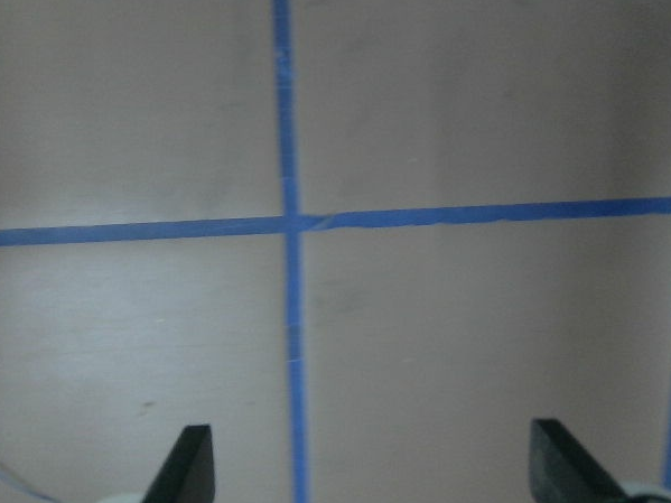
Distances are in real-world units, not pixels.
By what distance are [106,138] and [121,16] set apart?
6.7 centimetres

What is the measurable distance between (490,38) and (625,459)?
0.906 ft

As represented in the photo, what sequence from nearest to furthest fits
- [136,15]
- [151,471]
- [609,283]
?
[136,15] → [609,283] → [151,471]

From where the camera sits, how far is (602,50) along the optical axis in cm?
28.4

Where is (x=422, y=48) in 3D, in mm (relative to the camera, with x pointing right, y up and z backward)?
(48, 112, -284)

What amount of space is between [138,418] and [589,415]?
0.937 feet

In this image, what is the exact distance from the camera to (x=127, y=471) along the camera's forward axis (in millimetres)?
337

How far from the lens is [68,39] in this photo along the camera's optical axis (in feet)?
0.931

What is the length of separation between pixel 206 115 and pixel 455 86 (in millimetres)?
141

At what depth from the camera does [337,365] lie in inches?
12.68

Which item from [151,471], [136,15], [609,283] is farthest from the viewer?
[151,471]

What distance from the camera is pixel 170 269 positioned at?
1.018ft

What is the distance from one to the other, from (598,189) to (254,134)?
0.201m

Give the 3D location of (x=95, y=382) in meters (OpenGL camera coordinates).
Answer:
(-0.150, -0.082, -0.325)

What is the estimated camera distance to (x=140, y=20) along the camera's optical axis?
28.2 cm

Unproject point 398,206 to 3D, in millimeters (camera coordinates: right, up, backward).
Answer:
(37, 26, -302)

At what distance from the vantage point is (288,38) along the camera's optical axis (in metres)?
0.283

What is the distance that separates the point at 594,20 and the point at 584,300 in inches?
6.29

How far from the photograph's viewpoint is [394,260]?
30.9 cm

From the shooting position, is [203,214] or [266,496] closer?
[203,214]

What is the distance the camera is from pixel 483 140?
11.58 inches

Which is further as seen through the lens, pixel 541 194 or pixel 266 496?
pixel 266 496
